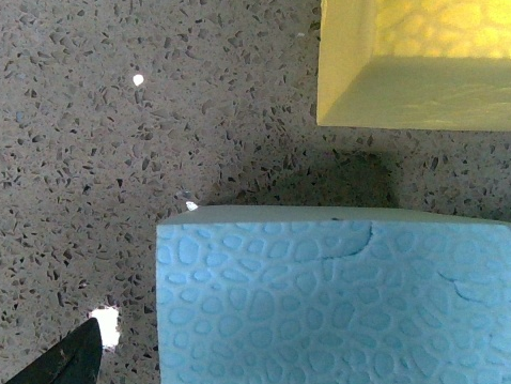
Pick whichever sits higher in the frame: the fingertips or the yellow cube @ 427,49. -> The yellow cube @ 427,49.
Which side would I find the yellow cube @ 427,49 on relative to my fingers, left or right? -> right
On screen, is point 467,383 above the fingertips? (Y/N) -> N.
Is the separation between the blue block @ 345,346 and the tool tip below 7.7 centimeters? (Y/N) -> Y.
